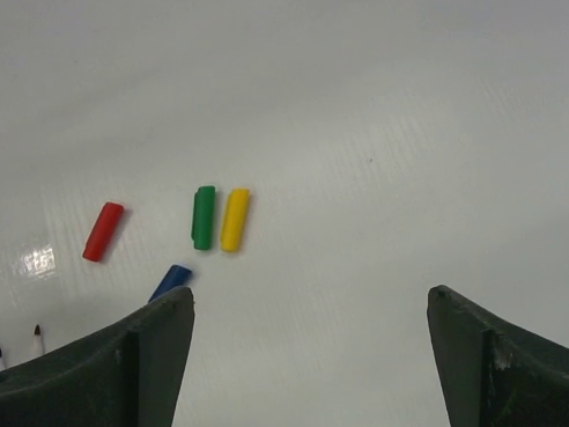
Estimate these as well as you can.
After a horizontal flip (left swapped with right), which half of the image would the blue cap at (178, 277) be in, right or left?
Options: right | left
right
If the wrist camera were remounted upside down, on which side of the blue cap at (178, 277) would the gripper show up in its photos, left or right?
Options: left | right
left
